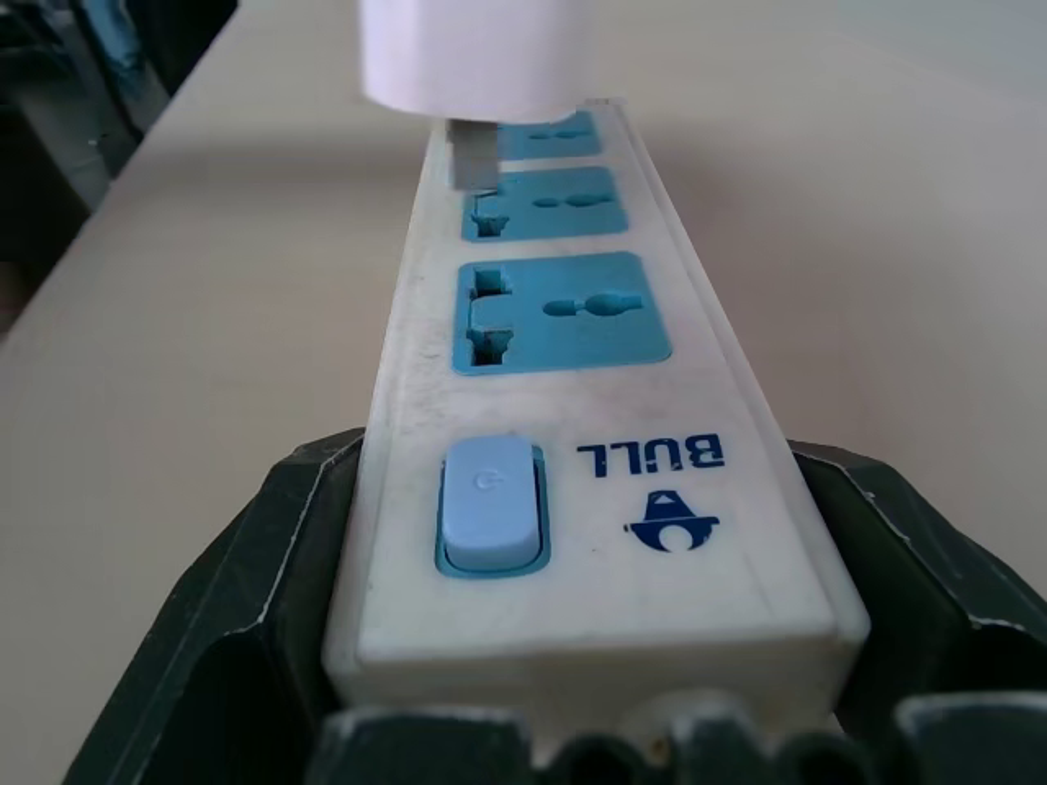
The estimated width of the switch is 1.0 cm.
